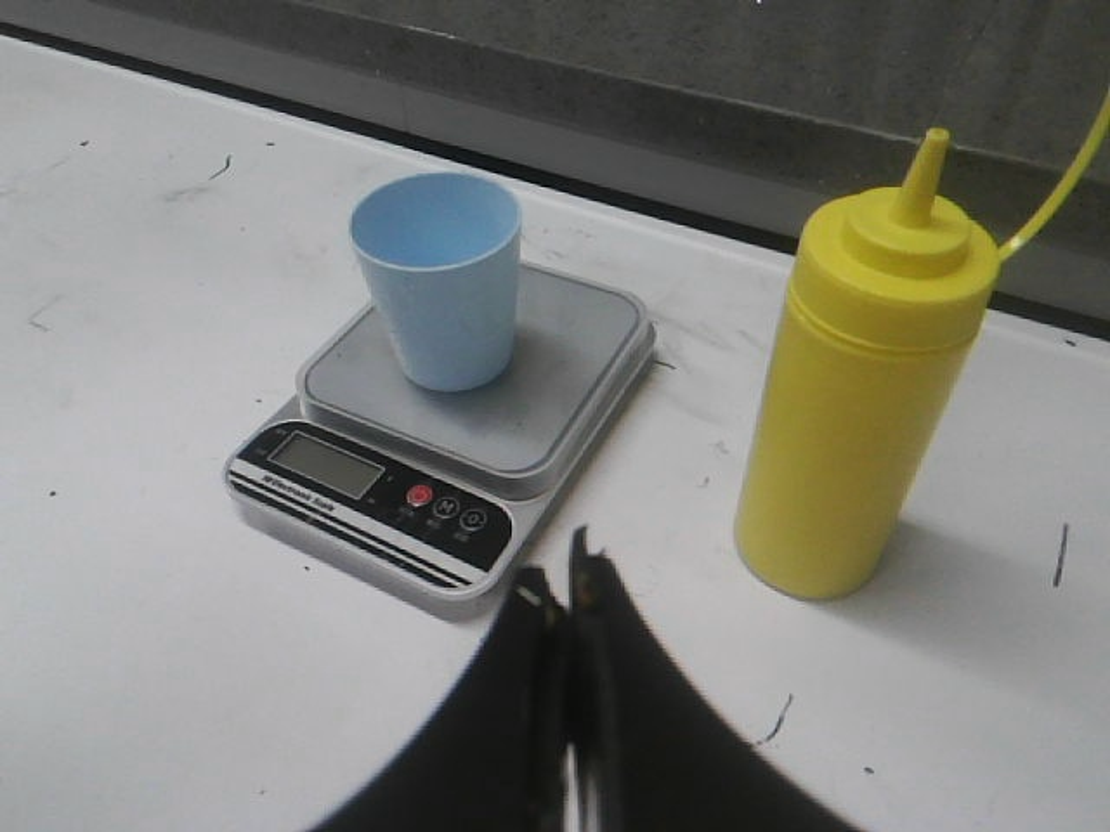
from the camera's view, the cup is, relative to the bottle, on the left.
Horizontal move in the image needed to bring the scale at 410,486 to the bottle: right.
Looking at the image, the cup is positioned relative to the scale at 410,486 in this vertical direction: up.
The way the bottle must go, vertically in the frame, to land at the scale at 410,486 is down.
